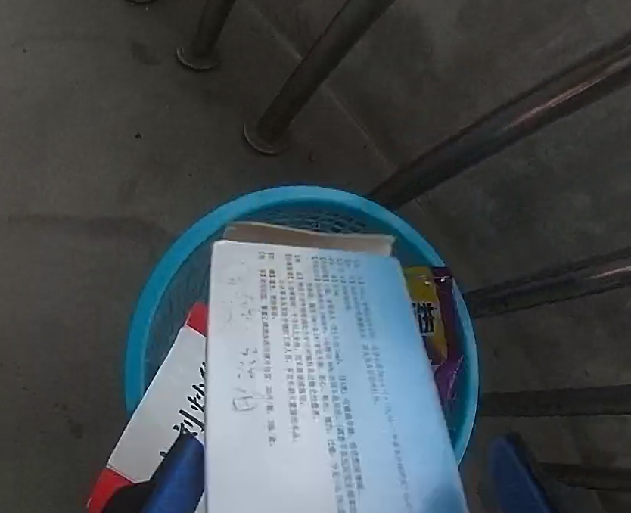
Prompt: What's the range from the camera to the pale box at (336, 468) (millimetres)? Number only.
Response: 94

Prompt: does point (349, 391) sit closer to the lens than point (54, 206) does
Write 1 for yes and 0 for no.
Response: 1

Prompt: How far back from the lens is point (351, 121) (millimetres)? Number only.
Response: 623

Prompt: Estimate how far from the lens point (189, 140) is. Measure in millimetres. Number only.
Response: 525

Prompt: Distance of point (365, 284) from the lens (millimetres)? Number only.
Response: 127

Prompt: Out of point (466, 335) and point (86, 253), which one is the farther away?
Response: point (86, 253)

